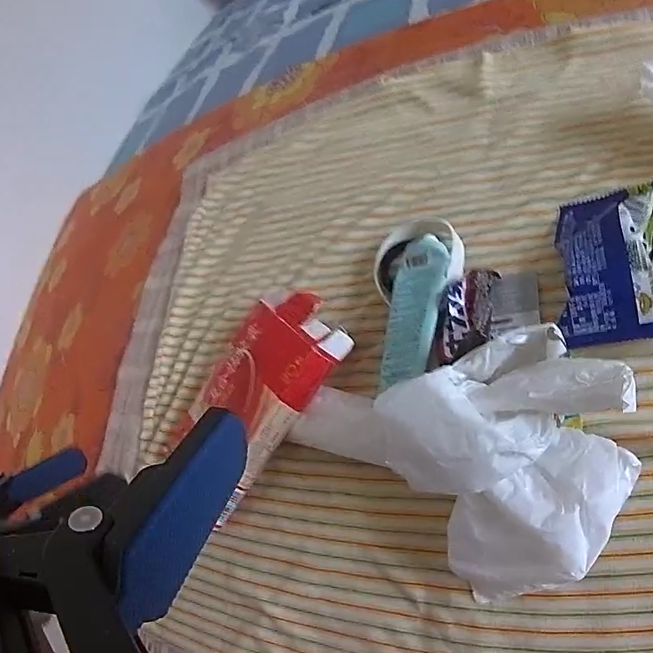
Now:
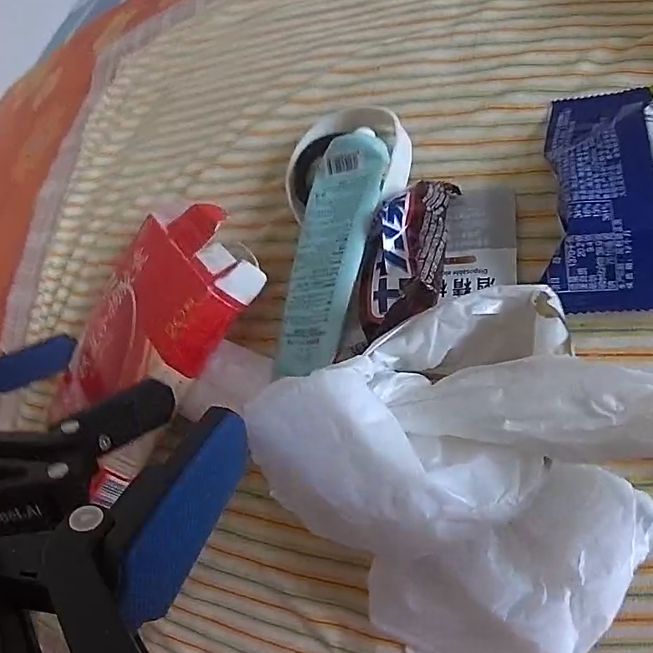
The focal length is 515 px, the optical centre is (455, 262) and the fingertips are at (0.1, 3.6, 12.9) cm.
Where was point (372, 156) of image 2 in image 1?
[437, 254]
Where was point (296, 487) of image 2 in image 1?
[407, 444]
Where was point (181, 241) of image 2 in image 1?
[288, 318]
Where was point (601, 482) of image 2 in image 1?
[595, 440]
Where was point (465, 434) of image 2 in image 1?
[508, 407]
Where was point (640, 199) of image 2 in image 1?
[617, 269]
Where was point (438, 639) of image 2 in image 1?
[496, 566]
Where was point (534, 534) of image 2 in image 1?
[554, 475]
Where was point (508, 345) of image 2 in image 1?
[531, 358]
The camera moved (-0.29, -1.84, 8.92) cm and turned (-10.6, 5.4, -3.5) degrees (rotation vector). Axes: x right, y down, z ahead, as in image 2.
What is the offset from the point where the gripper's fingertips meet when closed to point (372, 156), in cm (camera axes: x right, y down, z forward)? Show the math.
Match in image 1: (437, 254)
Lens distortion: too large to triangulate
Depth by eye ≈ 19.2 cm
Right of the camera ≈ -3.2 cm
Down from the camera ≈ -4.1 cm
From the fingertips = (right, down, depth) - fingertips = (-3.2, -4.1, 19.2) - (0.1, 3.6, 12.9) = (-3.3, -7.7, 6.3) cm
Between the fingers? no
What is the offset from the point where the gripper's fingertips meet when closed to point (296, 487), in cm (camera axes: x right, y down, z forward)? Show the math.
Match in image 1: (407, 444)
Lens distortion: noticeable, but triangulation still works here
With the camera's turn undone = (407, 444) rotated by (10.6, -5.4, 3.5) degrees = (353, 339)
Shift in y = 339 - 487 = -148 px
Pixels from centre = 339 - 262 = 77 px
Depth = (focal length × move down - pixels from centre × move ahead) / shift = (515 × (-1.84) - 77 × 8.92) / (-148) = (-947.6 - 686.84) / (-148) = -1634.44 / (-148) = 11.0 cm
Right of the camera ≈ -3.8 cm
Down from the camera ≈ 5.4 cm
From the fingertips = (right, down, depth) - fingertips = (-3.8, 5.4, 11.0) - (0.1, 3.6, 12.9) = (-3.9, 1.8, -1.9) cm
Between the fingers? maybe
